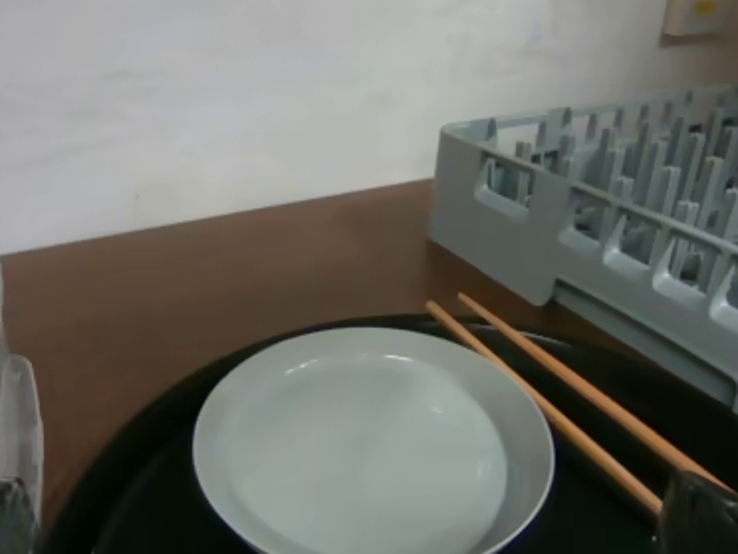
(1) How far away from the viewer does the surface at 699,354 sit (cm)?
Solution: 38.6
(2) Camera-to-surface at 471,231 range (cm)?
Solution: 55.2
(3) For this image, is the camera closer to the surface at 84,139 or not, when compared with the surface at 102,517? (Y/N)
Solution: N
(4) From where the camera is, is the surface at 239,443 the more distant one compared to the surface at 701,171? (Y/N)
Solution: N
(5) Give me the depth of the surface at 106,76. (in cm)
Solution: 54.9
(6) Length of the straight line joining the surface at 102,517 and the surface at 699,354 (cm)?
Solution: 34.2
